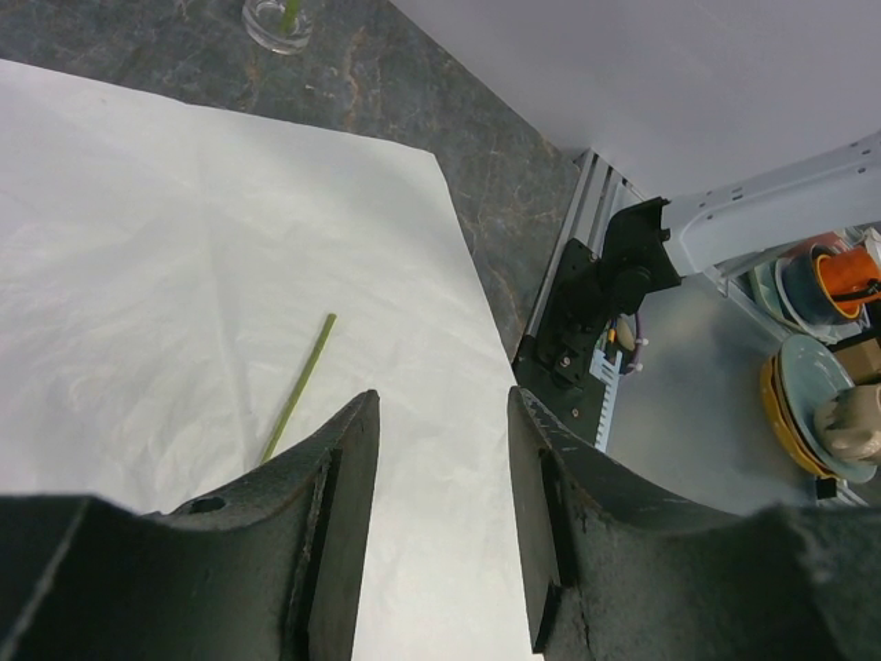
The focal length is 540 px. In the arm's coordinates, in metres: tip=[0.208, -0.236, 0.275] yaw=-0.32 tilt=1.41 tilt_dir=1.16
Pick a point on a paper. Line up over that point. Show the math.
Paper: at (182, 241)
Where the gripper would land: (249, 533)
Gap right in the image: about -0.085 m
Gap up in the image: about 0.203 m
Image right, in the arm's axes = (cos(yaw), sin(yaw)) = (cos(-0.32), sin(-0.32)) = (0.949, -0.315)
Image up, in the arm's axes = (-sin(yaw), cos(yaw)) = (0.315, 0.949)
Move = gap right * image right + gap up * image up = -0.085 * (0.949, -0.315) + 0.203 * (0.315, 0.949) = (-0.017, 0.219) m
New position = tip + move = (0.208, -0.236) + (-0.017, 0.219) = (0.191, -0.017) m
Distance to move = sqrt((-0.017)^2 + 0.219^2) = 0.220 m
Lined up before moving (within 0.02 m)? 0.220 >= 0.02, so no
